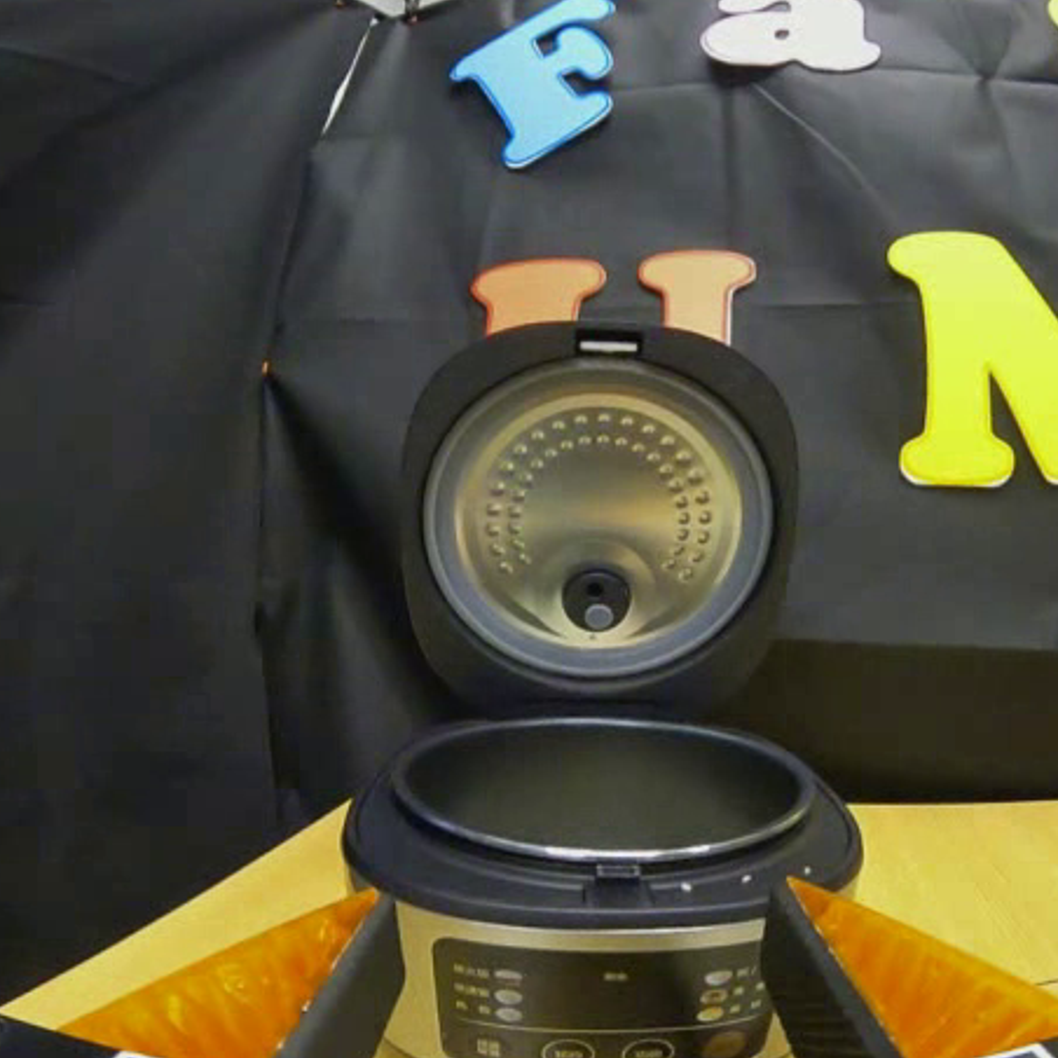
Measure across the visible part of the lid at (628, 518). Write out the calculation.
Real span ~ 19.6 cm
Edge pixels: (418, 514), (793, 522)
Apparent span = sqrt((793 - 418)**2 + (522 - 514)**2) = 375 px
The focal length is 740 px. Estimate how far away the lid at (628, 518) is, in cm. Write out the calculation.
Depth = focal length * real span / apparent span = 740 * 19.6 / 375 = 38.7 cm
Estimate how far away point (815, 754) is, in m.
0.667
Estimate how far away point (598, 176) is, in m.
0.730
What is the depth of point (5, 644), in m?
0.573
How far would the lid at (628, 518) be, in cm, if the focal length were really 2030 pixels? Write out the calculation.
Depth = focal length * real span / apparent span = 2030 * 19.6 / 375 = 106.1 cm
